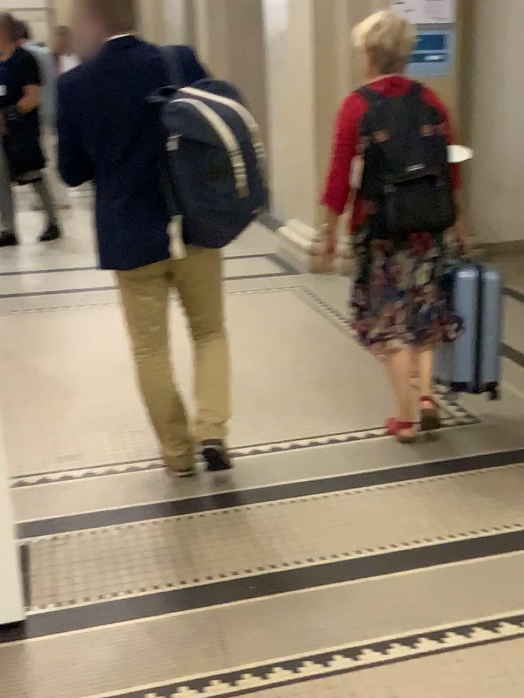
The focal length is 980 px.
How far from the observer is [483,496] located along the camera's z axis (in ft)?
11.1

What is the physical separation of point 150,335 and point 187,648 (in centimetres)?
126

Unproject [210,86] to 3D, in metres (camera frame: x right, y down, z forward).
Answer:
(-0.16, -0.82, 3.14)

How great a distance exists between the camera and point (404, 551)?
302 cm

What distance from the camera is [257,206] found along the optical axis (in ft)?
10.6

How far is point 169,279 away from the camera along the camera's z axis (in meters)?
3.45

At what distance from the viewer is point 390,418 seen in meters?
3.98

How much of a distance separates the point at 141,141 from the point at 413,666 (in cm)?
181

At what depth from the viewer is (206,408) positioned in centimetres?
356

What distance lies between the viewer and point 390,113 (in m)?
3.45

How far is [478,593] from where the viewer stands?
277cm

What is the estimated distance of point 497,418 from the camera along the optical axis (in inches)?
159

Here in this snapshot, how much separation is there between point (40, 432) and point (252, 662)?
6.08ft

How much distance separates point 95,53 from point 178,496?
1.50 metres

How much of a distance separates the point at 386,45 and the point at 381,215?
61 cm

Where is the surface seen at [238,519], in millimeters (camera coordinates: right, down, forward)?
(-78, 571, 3288)

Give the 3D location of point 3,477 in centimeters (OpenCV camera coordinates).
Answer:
(-67, 34, 260)
